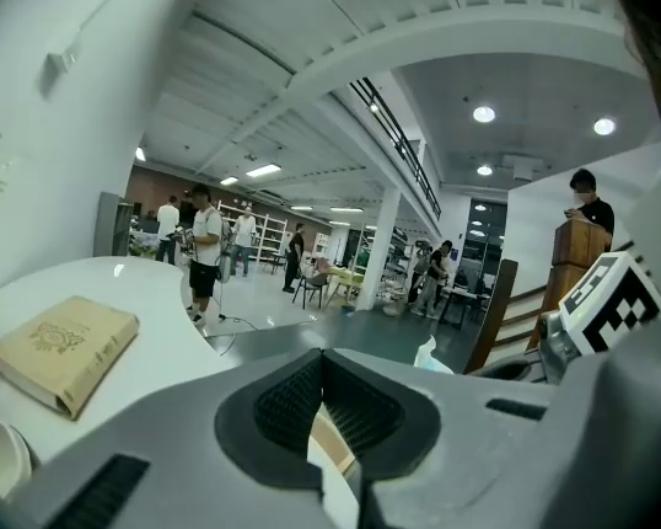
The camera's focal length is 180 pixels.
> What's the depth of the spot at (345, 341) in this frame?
208 cm from the camera.
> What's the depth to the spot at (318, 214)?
Maybe 537 cm.
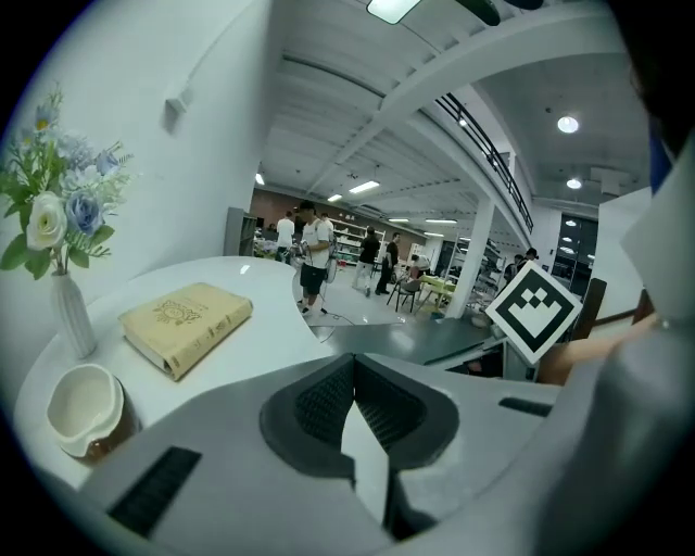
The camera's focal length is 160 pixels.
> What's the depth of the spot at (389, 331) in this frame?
199 cm from the camera.
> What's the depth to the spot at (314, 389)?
Maybe 7 cm.
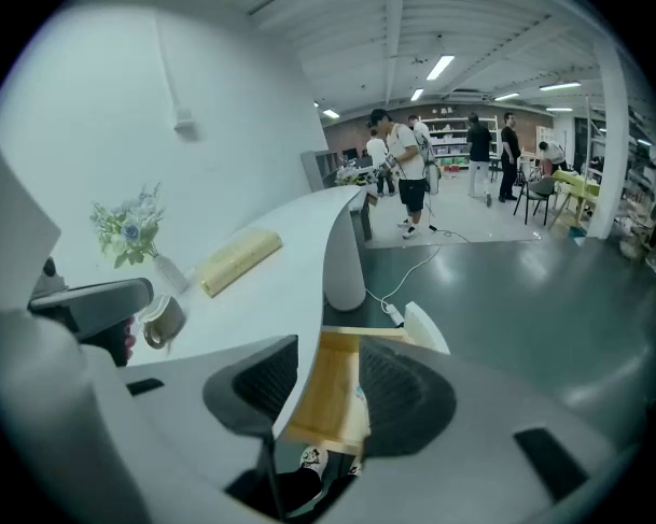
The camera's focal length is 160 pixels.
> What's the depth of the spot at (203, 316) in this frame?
27 cm from the camera.
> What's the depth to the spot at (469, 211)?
Maybe 203 cm.
